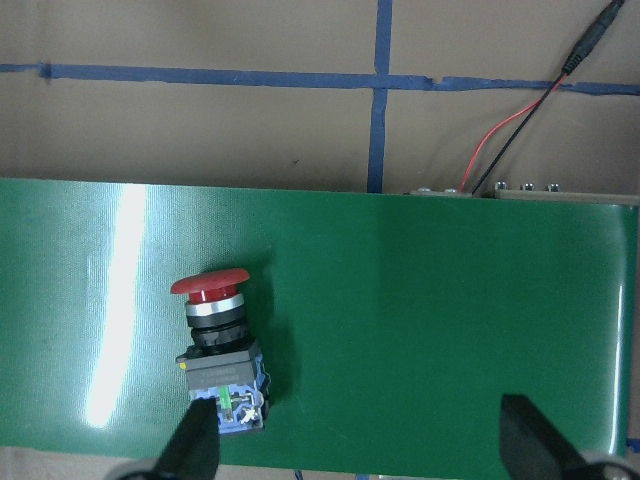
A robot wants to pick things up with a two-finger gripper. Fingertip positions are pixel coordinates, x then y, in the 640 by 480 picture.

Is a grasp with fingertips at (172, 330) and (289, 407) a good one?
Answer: Yes

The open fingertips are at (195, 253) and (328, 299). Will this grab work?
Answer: No

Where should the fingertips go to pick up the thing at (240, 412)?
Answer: [[166, 360], [278, 338]]

